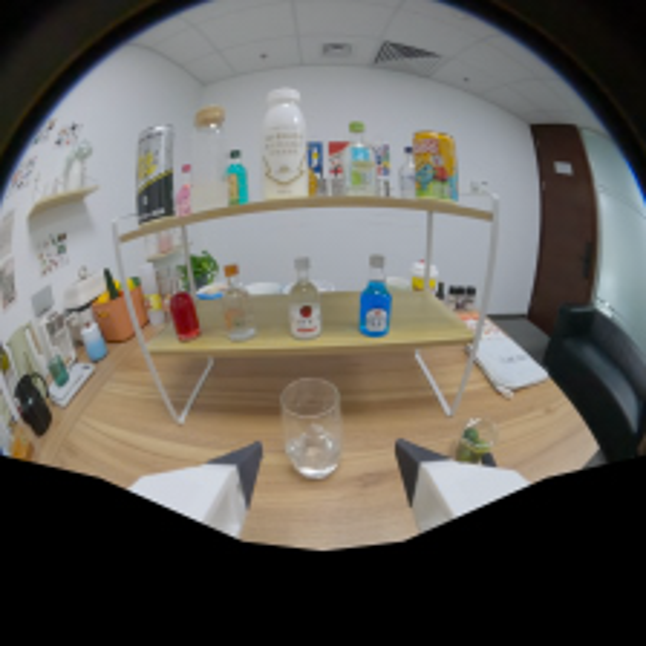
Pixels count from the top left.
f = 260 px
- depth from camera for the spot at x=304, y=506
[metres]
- 0.26 metres
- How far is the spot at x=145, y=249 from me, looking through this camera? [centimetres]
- 118 centimetres
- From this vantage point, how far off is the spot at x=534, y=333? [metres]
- 1.99 metres
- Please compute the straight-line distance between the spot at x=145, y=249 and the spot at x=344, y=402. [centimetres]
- 145 centimetres
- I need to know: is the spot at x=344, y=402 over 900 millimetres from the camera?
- no
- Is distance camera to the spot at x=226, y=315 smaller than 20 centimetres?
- no
